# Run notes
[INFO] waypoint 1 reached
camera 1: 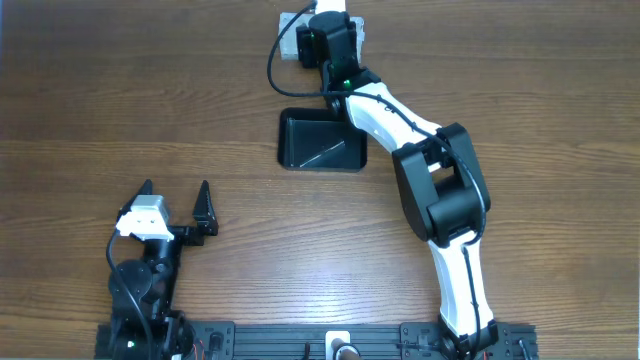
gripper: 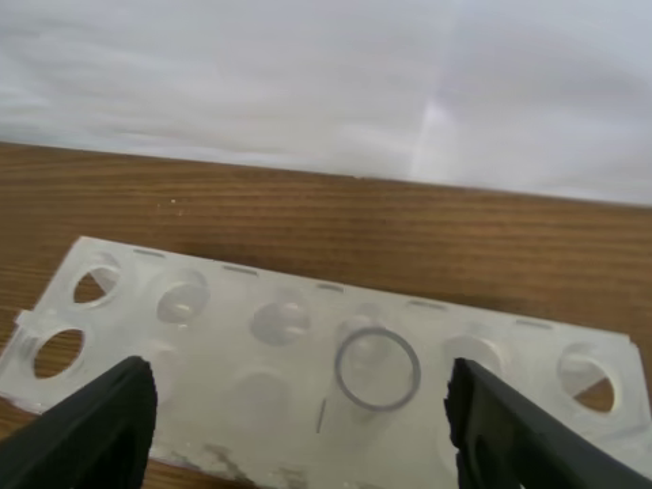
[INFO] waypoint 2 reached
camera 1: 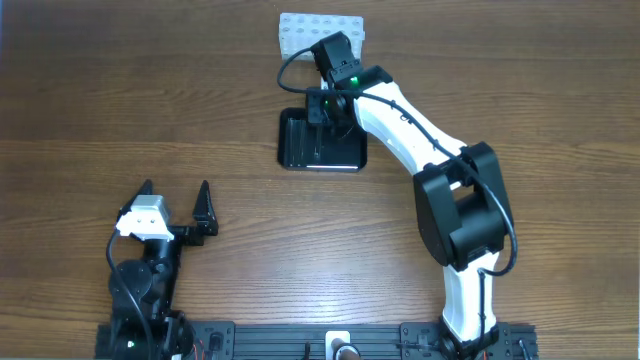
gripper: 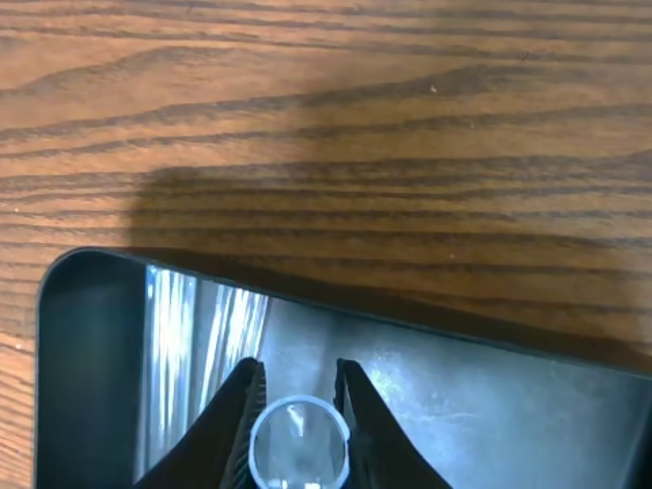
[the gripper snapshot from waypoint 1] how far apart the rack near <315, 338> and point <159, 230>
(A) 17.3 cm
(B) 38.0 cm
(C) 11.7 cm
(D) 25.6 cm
(A) 17.3 cm

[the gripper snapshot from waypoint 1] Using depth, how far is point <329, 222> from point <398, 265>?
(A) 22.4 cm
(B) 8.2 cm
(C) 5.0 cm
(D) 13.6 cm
(C) 5.0 cm

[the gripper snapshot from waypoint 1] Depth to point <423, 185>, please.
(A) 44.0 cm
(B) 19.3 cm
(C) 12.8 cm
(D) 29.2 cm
(D) 29.2 cm

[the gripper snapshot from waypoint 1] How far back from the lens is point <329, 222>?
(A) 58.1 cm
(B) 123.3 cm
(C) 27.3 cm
(C) 27.3 cm

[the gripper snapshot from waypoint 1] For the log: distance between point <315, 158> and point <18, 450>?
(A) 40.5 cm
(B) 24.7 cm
(B) 24.7 cm

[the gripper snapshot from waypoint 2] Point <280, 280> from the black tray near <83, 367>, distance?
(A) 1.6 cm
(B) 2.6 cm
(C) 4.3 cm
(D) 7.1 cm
(D) 7.1 cm

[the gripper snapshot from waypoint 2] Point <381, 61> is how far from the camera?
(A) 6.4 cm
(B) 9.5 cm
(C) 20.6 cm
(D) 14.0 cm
(D) 14.0 cm

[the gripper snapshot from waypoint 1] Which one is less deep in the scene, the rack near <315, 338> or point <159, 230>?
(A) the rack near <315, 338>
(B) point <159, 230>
(A) the rack near <315, 338>

